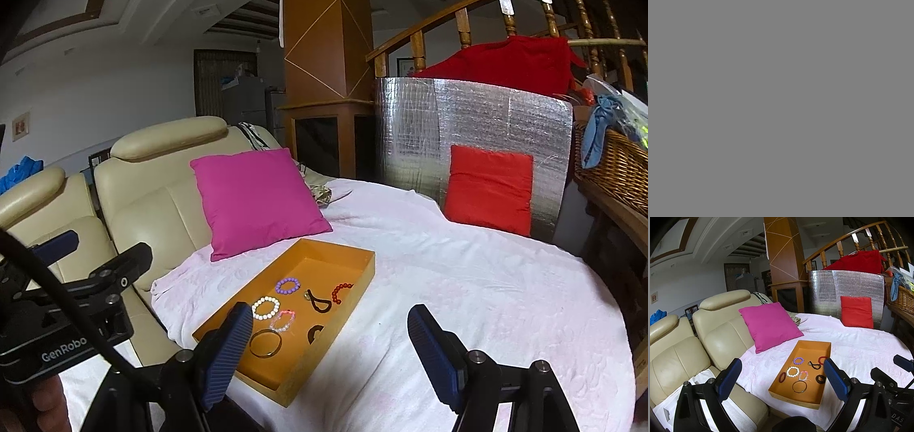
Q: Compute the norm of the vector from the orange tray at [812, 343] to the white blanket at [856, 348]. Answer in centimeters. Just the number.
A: 29.8
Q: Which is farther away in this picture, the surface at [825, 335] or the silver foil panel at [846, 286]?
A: silver foil panel at [846, 286]
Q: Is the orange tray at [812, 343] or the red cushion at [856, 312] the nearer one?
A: orange tray
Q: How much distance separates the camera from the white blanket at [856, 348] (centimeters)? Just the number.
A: 50.2
